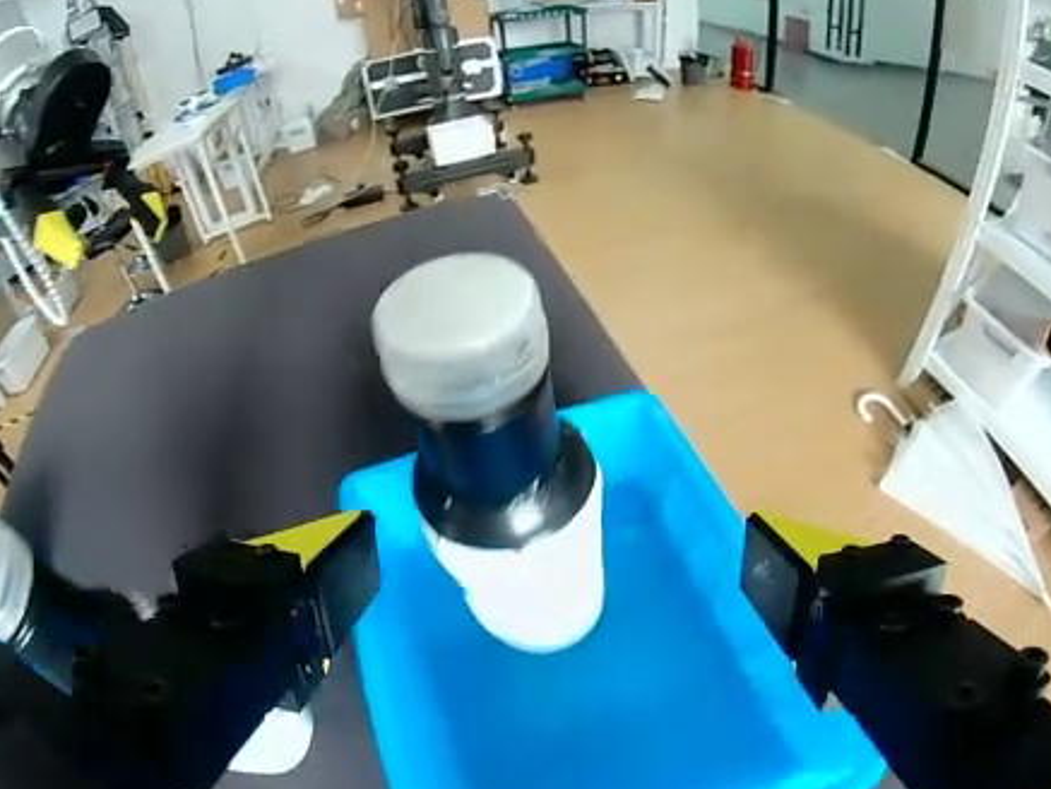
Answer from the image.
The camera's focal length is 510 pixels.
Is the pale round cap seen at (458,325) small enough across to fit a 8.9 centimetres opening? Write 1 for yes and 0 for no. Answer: 1
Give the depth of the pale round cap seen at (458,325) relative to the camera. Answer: roughly 4.2 inches
